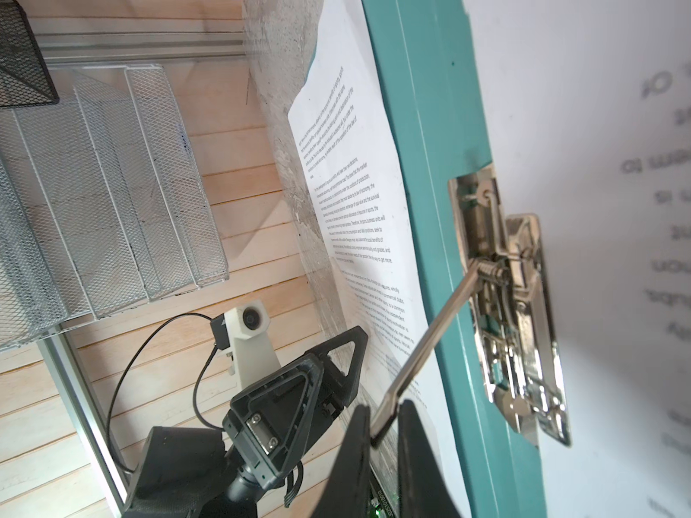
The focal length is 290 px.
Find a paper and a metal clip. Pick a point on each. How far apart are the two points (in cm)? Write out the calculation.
Paper: at (338, 119), depth ~ 19.9 cm
Metal clip: at (511, 301), depth ~ 9.4 cm
Offset in the image plane ~ 12.3 cm
Depth offset = 19.9 - 9.4 = 10.5 cm
Total distance = sqrt(offset in the image plane**2 + depth offset**2) = sqrt(12.3**2 + 10.5**2) = 16.2 cm
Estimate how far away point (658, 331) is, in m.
0.062
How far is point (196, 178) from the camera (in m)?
0.492
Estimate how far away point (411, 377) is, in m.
0.094
